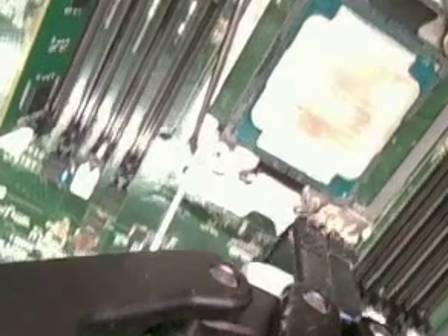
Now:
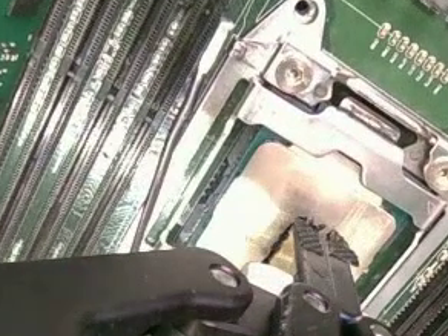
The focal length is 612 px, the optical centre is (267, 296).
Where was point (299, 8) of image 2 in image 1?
out of view
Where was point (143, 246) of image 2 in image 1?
[206, 117]
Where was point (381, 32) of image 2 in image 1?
out of view
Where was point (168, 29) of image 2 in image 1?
out of view
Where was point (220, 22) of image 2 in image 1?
out of view
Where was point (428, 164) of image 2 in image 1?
out of view
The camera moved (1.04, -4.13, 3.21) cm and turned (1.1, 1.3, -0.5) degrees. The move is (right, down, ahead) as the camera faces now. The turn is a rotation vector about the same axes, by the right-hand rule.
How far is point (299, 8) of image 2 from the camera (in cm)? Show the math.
Match in image 1: out of view, so can't triangulate
Depth ≈ 14.0 cm
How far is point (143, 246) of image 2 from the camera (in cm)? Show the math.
Match in image 1: (206, 117)
Lens distortion: small
Corrected for the turn = (206, 117) rotated by (-1.1, -1.3, 0.5) degrees = (194, 129)
Disparity in y = 129 - 246 = -117 px
Pixels from centre = 129 - 296 = -167 px
Depth = (focal length × move down - pixels from centre × move ahead) / disparity = (612 × (-4.13) - (-167) × 3.21) / (-117) = (-2527.56 - (-536.07)) / (-117) = -1991.49 / (-117) = 17.0 cm
